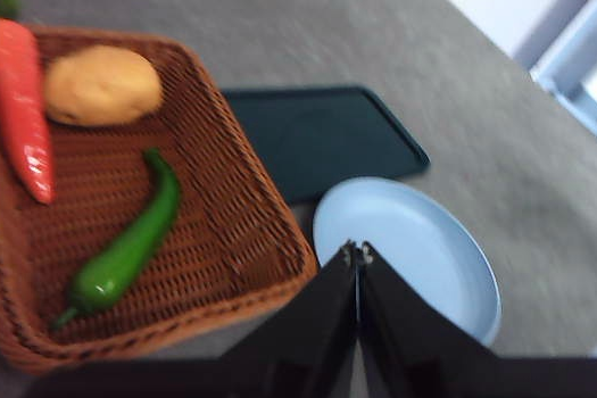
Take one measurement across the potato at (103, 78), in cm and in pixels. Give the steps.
Real size ~ 6.5 cm
Edges: (103, 46), (103, 125)
Size in the image = 125 - 46 = 79 px
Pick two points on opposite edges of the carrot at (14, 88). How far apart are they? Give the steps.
Real size ~ 12.8 cm
Edges: (5, 19), (27, 188)
Size in the image = sqrt((27 - 5)**2 + (188 - 19)**2) = 170 px
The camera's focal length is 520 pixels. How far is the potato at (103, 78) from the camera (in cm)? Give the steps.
Distance from the camera = focal length * real size / size in the image = 520 * 6.5 / 79 = 42.8 cm
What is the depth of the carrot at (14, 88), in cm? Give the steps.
Distance from the camera = focal length * real size / size in the image = 520 * 12.8 / 170 = 39.2 cm
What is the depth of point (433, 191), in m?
0.634
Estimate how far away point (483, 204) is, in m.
0.668
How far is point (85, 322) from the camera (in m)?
0.328
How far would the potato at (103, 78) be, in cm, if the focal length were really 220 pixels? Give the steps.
Distance from the camera = focal length * real size / size in the image = 220 * 6.5 / 79 = 18.1 cm
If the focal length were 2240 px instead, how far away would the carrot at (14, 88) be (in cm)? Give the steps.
Distance from the camera = focal length * real size / size in the image = 2240 * 12.8 / 170 = 168.7 cm
